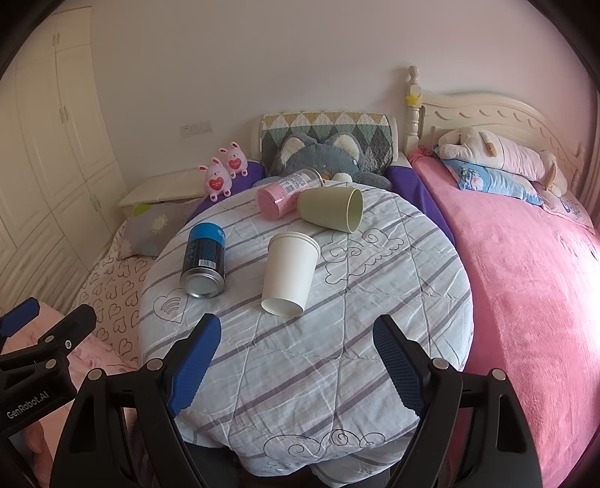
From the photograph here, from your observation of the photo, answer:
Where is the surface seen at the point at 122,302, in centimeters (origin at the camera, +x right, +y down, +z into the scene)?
(-84.4, 22.1, 88.5)

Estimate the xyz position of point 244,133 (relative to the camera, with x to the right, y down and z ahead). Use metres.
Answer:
(-0.316, -0.773, 1.270)

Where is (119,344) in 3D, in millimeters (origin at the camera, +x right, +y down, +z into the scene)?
(-747, 369, 719)

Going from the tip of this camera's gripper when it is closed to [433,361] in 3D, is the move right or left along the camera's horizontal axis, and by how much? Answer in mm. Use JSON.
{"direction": "right", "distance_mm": 52}

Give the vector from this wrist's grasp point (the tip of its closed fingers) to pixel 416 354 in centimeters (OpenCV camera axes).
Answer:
(4.8, 0.2, -5.2)

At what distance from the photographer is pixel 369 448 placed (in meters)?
0.173

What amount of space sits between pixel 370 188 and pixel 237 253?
0.352 m

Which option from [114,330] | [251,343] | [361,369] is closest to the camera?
[361,369]

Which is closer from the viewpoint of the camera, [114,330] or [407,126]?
[114,330]

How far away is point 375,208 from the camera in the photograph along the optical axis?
0.452 meters

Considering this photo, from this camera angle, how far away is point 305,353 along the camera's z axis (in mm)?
252

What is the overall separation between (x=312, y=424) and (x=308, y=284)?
16.7 cm

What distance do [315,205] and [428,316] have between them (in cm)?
25.4

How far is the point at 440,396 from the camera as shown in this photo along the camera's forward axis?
5.4 centimetres

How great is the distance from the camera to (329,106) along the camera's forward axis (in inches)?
42.47

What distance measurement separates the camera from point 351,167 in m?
0.962

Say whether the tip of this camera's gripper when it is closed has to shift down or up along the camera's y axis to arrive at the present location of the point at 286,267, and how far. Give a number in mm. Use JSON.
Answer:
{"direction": "up", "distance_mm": 25}

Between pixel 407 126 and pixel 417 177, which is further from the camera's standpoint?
pixel 407 126

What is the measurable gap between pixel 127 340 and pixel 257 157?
42.50 inches

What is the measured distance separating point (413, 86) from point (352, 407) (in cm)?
133.1

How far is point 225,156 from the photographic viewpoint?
3.194ft

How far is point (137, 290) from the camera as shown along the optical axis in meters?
0.936

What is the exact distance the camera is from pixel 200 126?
1272 millimetres

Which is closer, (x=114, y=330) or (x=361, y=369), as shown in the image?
(x=361, y=369)

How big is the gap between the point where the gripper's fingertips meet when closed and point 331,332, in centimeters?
15.7

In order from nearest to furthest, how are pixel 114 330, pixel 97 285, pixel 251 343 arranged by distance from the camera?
pixel 251 343 → pixel 114 330 → pixel 97 285

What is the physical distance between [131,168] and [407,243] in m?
2.158
